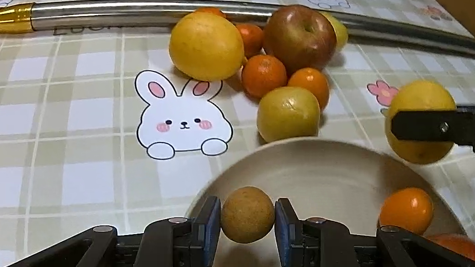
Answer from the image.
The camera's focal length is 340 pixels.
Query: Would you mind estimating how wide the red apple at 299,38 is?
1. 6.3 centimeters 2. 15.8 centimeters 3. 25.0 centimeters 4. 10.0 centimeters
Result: 1
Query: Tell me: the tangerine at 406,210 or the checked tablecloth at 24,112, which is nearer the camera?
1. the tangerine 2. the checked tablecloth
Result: 1
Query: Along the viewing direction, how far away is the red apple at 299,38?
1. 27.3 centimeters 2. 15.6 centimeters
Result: 1
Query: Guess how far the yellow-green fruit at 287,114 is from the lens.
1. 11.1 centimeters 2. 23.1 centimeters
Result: 2
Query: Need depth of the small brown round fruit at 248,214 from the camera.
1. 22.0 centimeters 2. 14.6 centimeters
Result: 2
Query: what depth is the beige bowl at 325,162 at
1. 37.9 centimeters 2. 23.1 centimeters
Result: 2
